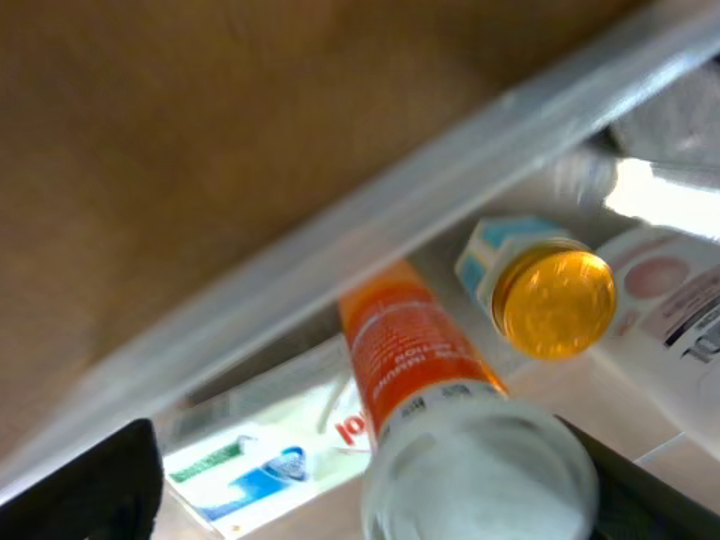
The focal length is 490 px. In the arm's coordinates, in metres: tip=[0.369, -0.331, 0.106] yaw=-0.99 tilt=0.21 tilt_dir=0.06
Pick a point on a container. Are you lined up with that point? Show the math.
Container: pixel (534, 276)
Where the gripper would land: (321, 276)
Error right in the image ≈ 0.065 m
Error up in the image ≈ 0.016 m
Image right, in the arm's axes = (cos(yaw), sin(yaw)) = (cos(-0.99), sin(-0.99)) = (0.549, -0.836)
Image up, in the arm's axes = (-sin(yaw), cos(yaw)) = (0.836, 0.549)
Move = error right × image right + error up × image up = 0.065 × (0.549, -0.836) + 0.016 × (0.836, 0.549) = (0.049, -0.046) m
Goal = tip + move = (0.369, -0.331) + (0.049, -0.046) = (0.418, -0.377) m
Length of the move = √(0.049² + (-0.046)²) = 0.067 m
Lined up (within 0.02 m)? 0.067 ≥ 0.02, so no
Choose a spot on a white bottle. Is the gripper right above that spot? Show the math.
White bottle: pixel (717, 335)
Where the gripper would land: (321, 276)
Error right in the image ≈ 0.112 m
Error up in the image ≈ 0.003 m
Image right, in the arm's axes = (cos(yaw), sin(yaw)) = (cos(-0.99), sin(-0.99)) = (0.549, -0.836)
Image up, in the arm's axes = (-sin(yaw), cos(yaw)) = (0.836, 0.549)
Move = error right × image right + error up × image up = 0.112 × (0.549, -0.836) + 0.003 × (0.836, 0.549) = (0.064, -0.092) m
Goal = tip + move = (0.369, -0.331) + (0.064, -0.092) = (0.433, -0.423) m
Length of the move = √(0.064² + (-0.092)²) = 0.112 m
Lined up (within 0.02 m)? 0.112 ≥ 0.02, so no
